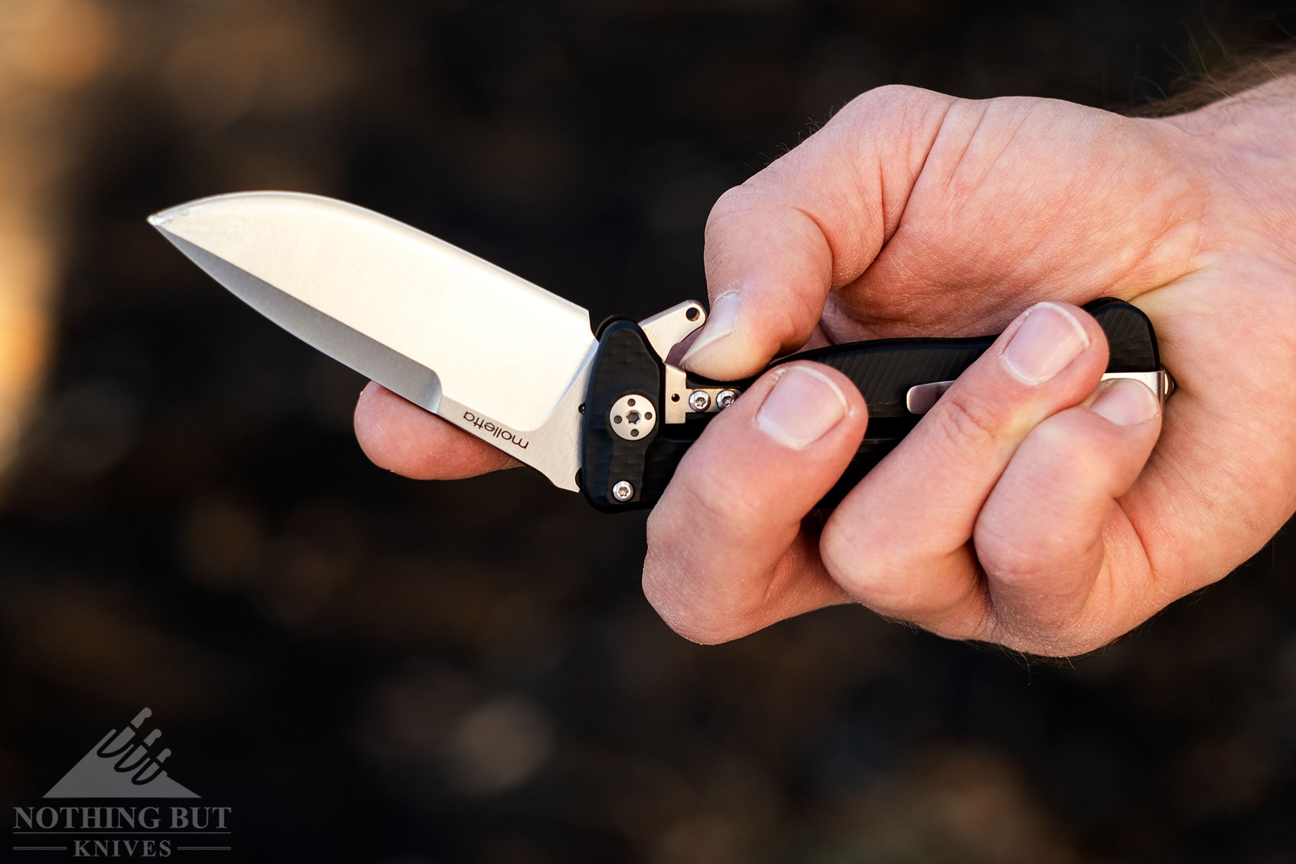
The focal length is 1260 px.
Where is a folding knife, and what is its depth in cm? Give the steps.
Pixel: (546, 348)
Opposite edges: (157, 223), (1168, 394)
Size in the image = sqrt((1168 - 157)**2 + (394 - 223)**2) = 1025 px
Actual size ~ 17.8 cm
Depth = focal length * actual size / size in the image = 1260 * 17.8 / 1025 = 21.9 cm
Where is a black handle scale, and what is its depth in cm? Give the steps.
Pixel: (853, 361)
Opposite edges: (581, 438), (1153, 333)
Size in the image = sqrt((1153 - 581)**2 + (438 - 333)**2) = 582 px
Actual size ~ 10.1 cm
Depth = focal length * actual size / size in the image = 1260 * 10.1 / 582 = 21.9 cm
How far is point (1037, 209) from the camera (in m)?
0.242
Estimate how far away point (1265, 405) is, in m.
0.230
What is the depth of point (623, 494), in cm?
21.9
